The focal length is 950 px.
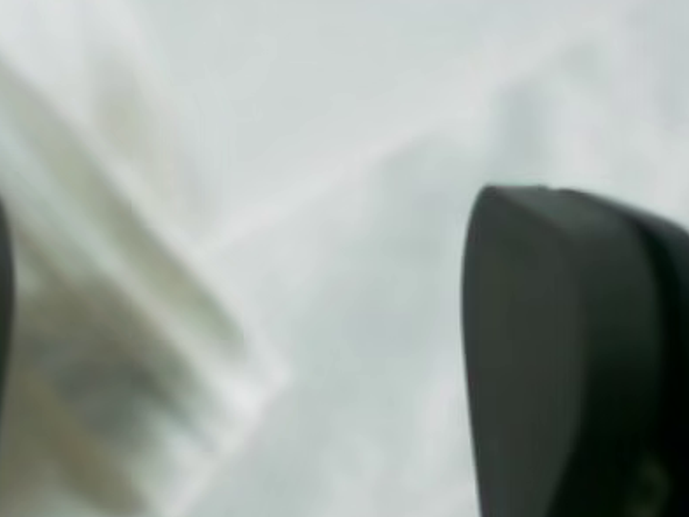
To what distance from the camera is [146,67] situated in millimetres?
169

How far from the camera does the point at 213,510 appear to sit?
0.178 metres

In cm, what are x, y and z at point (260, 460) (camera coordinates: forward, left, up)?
(18.2, 1.7, -3.9)

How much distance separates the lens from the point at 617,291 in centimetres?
8.3

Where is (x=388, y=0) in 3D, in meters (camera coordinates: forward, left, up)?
(0.190, -0.008, 0.050)

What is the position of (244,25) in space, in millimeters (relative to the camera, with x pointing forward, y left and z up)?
(178, 19, 43)

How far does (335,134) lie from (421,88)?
0.021m

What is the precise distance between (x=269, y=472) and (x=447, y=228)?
61 mm

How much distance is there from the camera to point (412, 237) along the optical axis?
0.194 meters

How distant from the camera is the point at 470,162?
0.200 meters

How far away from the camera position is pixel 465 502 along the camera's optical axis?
203mm

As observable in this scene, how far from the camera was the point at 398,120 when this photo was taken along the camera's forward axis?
0.192 m

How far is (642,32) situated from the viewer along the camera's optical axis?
215mm

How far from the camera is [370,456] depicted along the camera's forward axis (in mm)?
193

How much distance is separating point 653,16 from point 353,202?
0.267 ft
